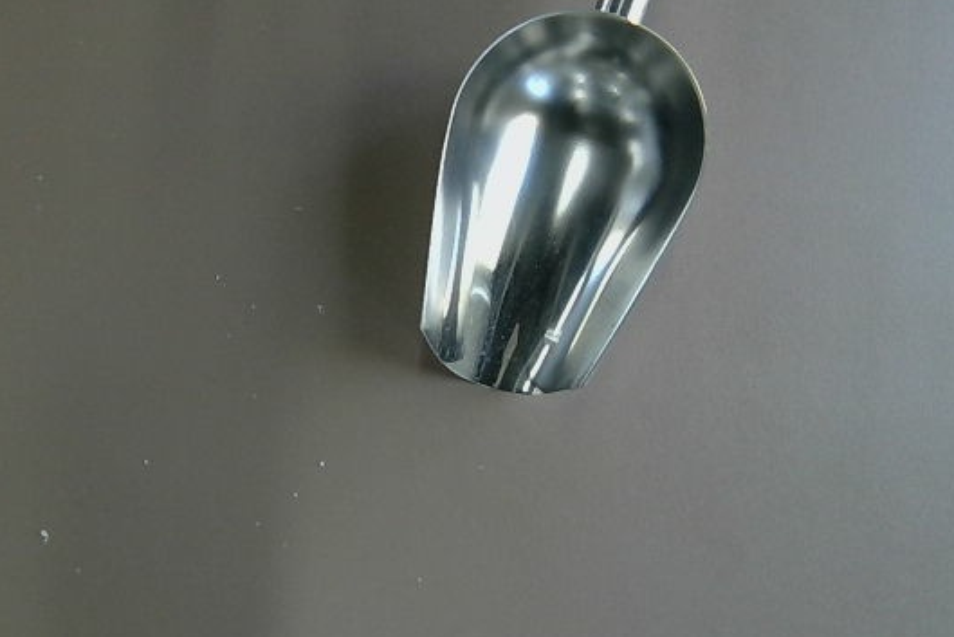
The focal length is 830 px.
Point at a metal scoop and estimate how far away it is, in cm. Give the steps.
Location: (574, 148)
Opposite edges: (452, 117), (700, 164)
Apparent span = sqrt((700 - 452)^2 + (164 - 117)^2) = 252 px
Physical span ≈ 9.5 cm
Depth = focal length * physical span / apparent span = 830 * 9.5 / 252 = 31.3 cm
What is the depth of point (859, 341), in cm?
35.2
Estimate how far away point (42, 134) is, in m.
0.341
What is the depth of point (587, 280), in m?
0.333
